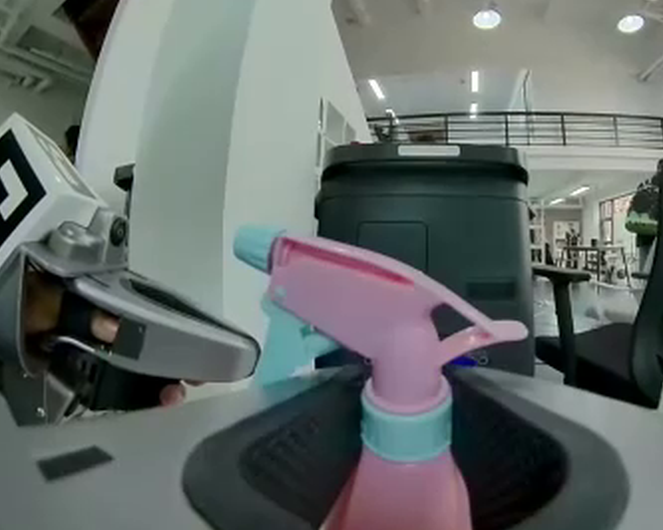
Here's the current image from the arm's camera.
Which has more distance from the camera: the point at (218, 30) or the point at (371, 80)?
the point at (371, 80)

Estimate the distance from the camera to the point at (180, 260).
0.40 metres

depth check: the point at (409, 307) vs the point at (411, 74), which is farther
the point at (411, 74)

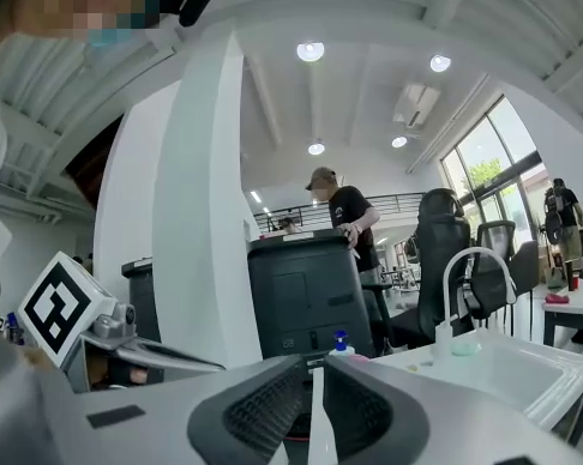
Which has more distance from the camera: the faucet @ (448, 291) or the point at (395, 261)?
the point at (395, 261)

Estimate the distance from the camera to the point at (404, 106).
3.94 metres

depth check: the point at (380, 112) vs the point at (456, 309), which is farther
the point at (380, 112)

